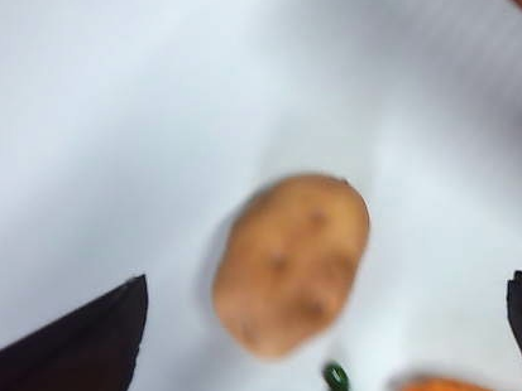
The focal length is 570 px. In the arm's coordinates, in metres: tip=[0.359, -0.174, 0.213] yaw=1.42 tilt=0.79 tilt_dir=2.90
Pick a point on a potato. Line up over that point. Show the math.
Potato: pixel (292, 262)
Where the gripper would land: (300, 374)
Gap right in the image ≈ -0.006 m
Gap up in the image ≈ 0.042 m
Image right, in the arm's axes = (cos(yaw), sin(yaw)) = (cos(1.42), sin(1.42)) = (0.150, 0.989)
Image up, in the arm's axes = (-sin(yaw), cos(yaw)) = (-0.989, 0.150)
Move = gap right · image right + gap up · image up = -0.006 · (0.150, 0.989) + 0.042 · (-0.989, 0.150) = (-0.042, 0.000) m
New position = tip + move = (0.359, -0.174) + (-0.042, 0.000) = (0.317, -0.174) m
Distance to move = √((-0.042)² + 0.000²) = 0.042 m
Lined up before moving (within 0.02 m)? 0.042 ≥ 0.02, so no
